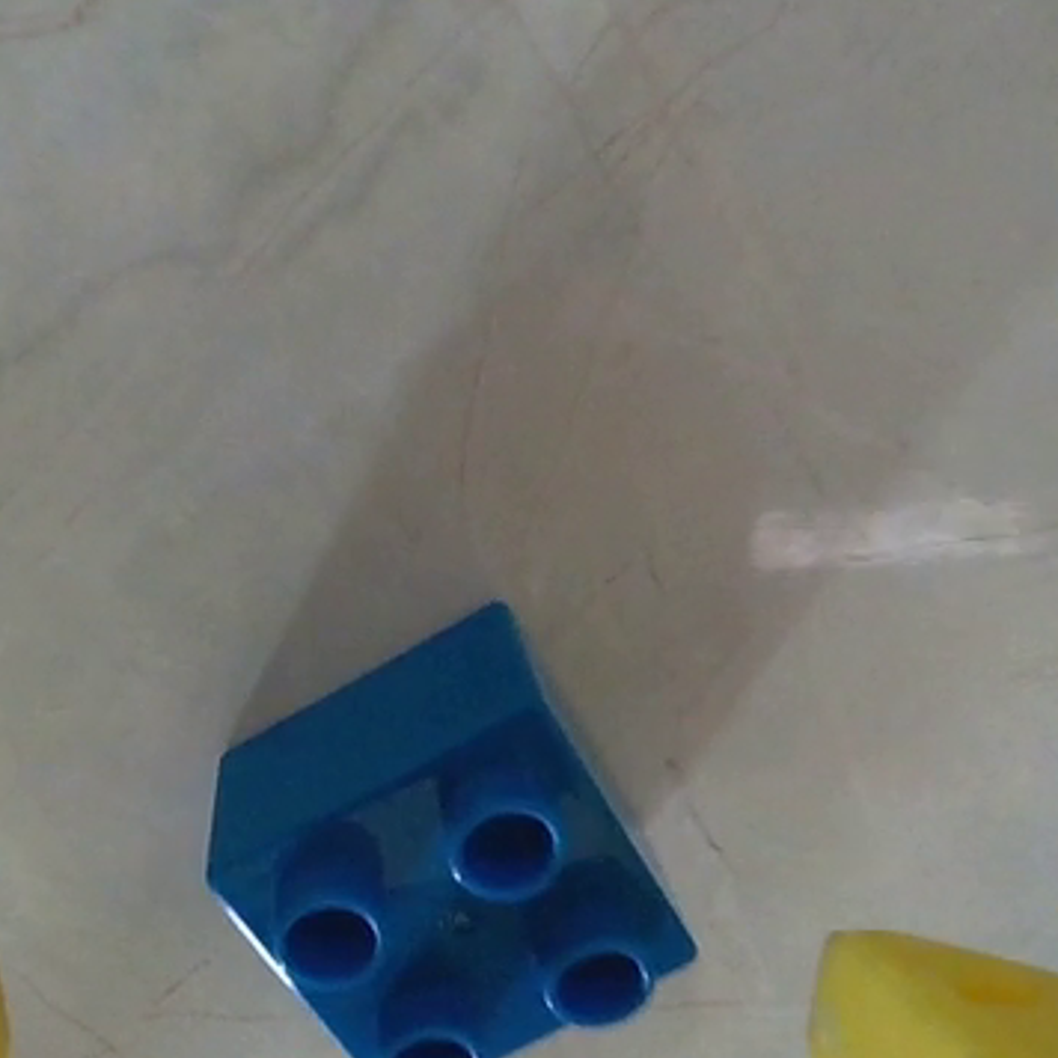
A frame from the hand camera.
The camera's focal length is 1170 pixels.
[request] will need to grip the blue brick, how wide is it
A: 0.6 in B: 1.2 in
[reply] B: 1.2 in
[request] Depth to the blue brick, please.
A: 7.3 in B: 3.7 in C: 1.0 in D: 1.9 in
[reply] B: 3.7 in
